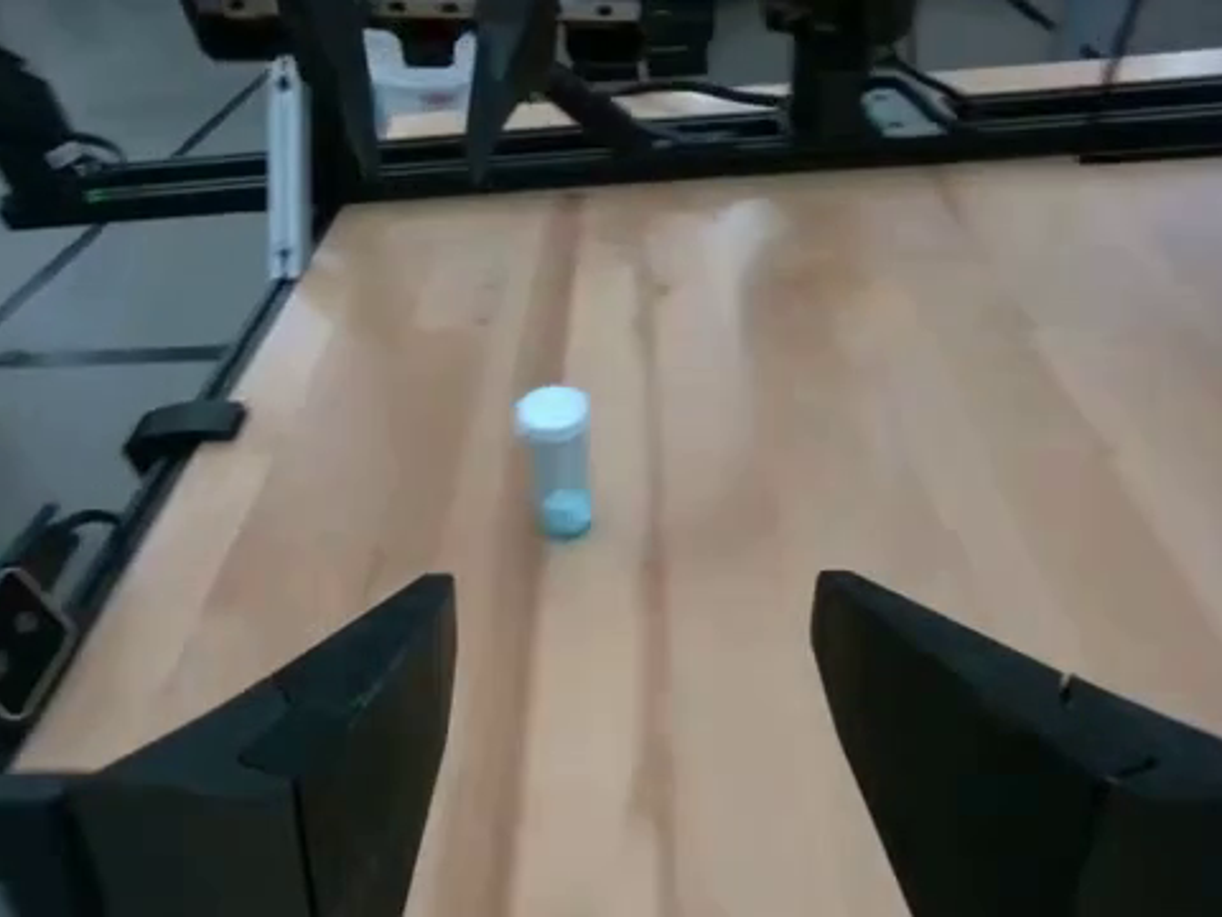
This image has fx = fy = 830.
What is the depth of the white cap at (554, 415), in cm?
31.7
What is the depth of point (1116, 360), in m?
0.391
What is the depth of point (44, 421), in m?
1.986
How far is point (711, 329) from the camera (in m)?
0.446
